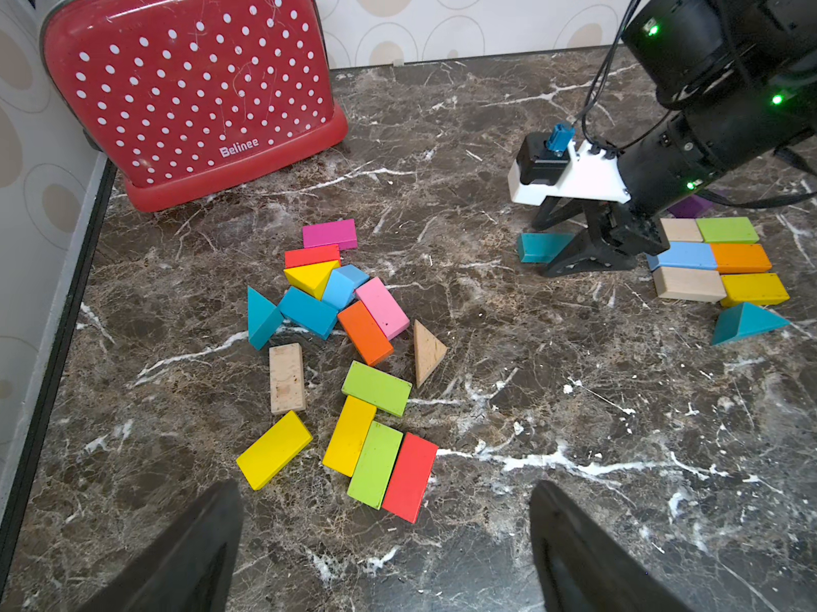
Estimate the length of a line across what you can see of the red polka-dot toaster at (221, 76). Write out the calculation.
Actual size ≈ 24.1 cm
Opposite edges: (77, 115), (324, 49)
Size in the image = sqrt((324 - 77)^2 + (115 - 49)^2) = 256 px
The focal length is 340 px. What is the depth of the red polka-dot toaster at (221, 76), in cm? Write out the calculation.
Distance from the camera = focal length * actual size / size in the image = 340 * 24.1 / 256 = 32.0 cm
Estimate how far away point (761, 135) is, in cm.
22.4
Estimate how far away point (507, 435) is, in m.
0.313
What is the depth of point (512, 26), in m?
0.546
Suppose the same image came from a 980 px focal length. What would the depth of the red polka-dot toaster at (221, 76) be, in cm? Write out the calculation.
Distance from the camera = focal length * actual size / size in the image = 980 * 24.1 / 256 = 92.3 cm
